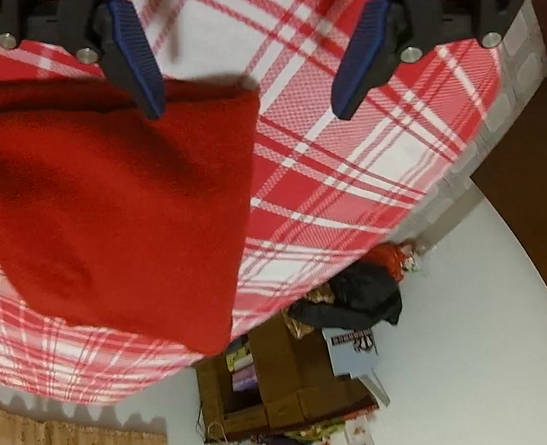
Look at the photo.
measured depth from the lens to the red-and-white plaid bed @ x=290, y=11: 11.6 cm
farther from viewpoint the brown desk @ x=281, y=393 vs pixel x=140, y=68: the brown desk @ x=281, y=393
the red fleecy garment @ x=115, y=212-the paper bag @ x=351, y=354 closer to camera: the red fleecy garment
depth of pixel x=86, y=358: 40.0 cm
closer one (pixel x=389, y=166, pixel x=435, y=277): pixel x=389, y=166
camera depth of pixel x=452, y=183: 128.9 cm
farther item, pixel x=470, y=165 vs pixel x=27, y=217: pixel x=470, y=165
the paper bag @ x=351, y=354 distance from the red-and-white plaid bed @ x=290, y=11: 171.3 cm
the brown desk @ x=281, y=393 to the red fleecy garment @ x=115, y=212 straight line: 153.9 cm
